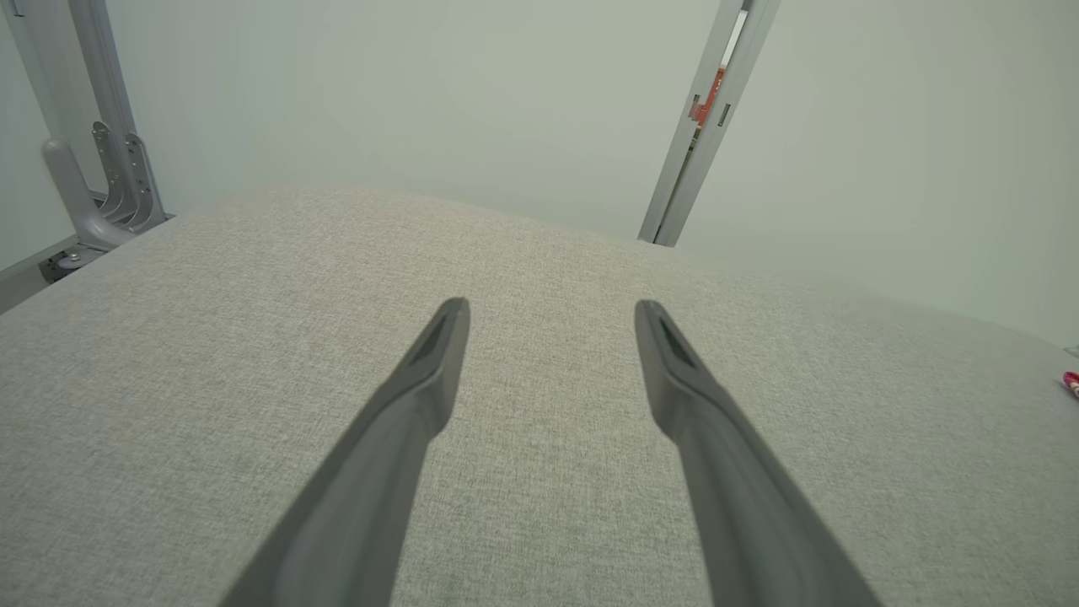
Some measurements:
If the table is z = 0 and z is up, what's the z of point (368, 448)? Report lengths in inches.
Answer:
5.1 in.
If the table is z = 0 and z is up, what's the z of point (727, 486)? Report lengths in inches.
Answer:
5.3 in.
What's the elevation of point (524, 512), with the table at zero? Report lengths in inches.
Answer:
0.0 in.
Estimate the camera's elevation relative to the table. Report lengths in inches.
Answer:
7.5 in.
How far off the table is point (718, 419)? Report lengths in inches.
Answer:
5.4 in.
